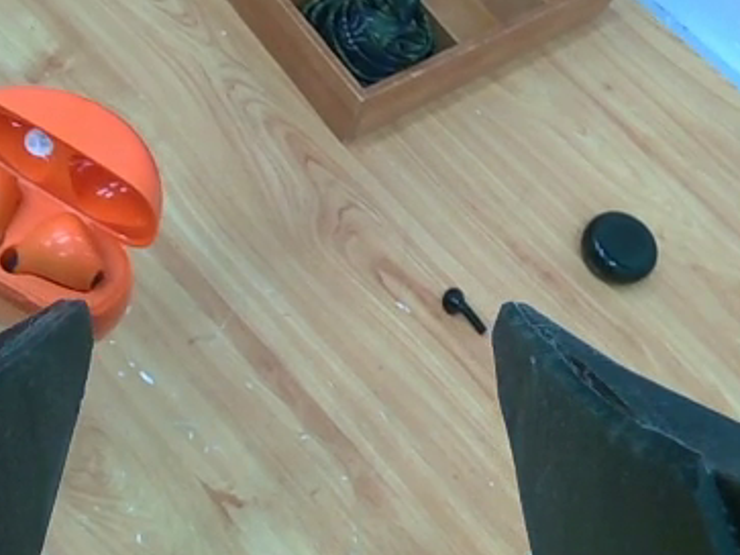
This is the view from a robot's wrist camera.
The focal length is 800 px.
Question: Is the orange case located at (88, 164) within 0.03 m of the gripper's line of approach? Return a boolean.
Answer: false

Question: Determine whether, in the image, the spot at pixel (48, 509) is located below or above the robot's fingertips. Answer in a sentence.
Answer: The spot at pixel (48, 509) appears below the robot's fingertips in the image.

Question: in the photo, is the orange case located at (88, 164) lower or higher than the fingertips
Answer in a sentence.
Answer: The orange case located at (88, 164) is higher in the photo.

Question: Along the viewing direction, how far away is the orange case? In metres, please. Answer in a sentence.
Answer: I'd estimate 0.157 m.

